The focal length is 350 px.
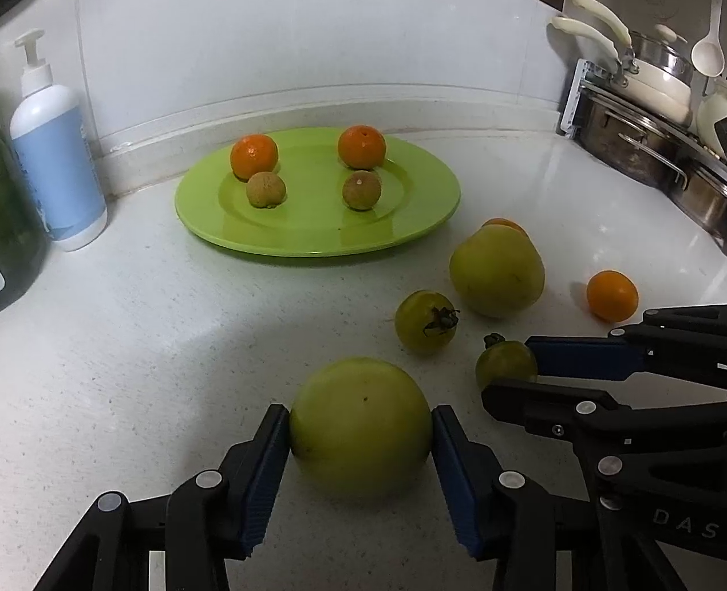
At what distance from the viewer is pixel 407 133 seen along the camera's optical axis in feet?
1.355

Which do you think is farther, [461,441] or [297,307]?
[297,307]

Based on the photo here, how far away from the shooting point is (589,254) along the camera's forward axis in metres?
0.251

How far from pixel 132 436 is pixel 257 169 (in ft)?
0.715

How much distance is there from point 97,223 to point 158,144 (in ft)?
0.336

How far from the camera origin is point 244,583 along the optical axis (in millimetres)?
87

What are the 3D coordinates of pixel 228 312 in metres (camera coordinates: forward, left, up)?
(0.179, 0.073, -0.009)

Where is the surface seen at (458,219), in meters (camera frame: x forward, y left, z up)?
(0.262, -0.073, 0.059)

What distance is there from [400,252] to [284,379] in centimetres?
11.5

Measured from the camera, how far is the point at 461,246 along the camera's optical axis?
17.5 centimetres

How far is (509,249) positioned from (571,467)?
0.352 feet

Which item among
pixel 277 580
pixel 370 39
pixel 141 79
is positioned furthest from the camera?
pixel 370 39

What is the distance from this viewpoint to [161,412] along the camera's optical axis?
0.133 metres

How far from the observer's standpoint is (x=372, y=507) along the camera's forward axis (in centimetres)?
11.4

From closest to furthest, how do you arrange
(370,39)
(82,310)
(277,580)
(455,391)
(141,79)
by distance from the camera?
(277,580), (455,391), (82,310), (141,79), (370,39)

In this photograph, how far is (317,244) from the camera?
20.0cm

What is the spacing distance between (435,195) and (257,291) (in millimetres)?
149

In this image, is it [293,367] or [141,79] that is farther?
[141,79]

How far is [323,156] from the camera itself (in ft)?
1.048

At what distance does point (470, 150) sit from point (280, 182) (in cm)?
26.1

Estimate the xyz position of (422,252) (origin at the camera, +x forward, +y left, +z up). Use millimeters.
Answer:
(227, -39, 28)

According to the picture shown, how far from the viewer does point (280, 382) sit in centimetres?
15.1

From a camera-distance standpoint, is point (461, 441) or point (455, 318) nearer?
point (461, 441)
